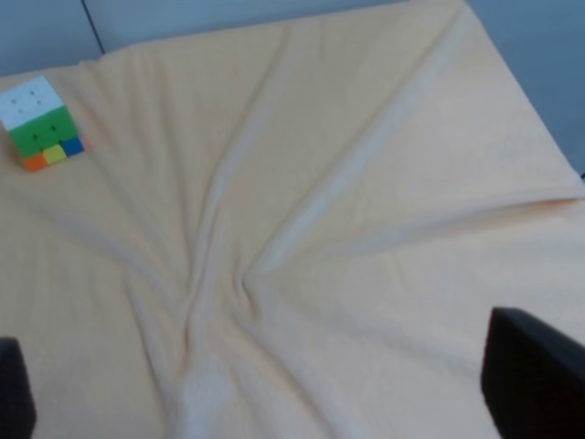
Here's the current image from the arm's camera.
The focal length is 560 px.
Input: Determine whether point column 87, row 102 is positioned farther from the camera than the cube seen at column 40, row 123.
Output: Yes
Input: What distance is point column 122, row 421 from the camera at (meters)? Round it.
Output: 0.38 m
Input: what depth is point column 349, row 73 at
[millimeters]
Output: 579 mm
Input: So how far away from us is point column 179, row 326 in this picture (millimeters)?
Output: 422 mm
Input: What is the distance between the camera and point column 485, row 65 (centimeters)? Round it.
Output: 57 cm
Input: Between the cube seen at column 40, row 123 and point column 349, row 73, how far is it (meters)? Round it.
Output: 0.30 m
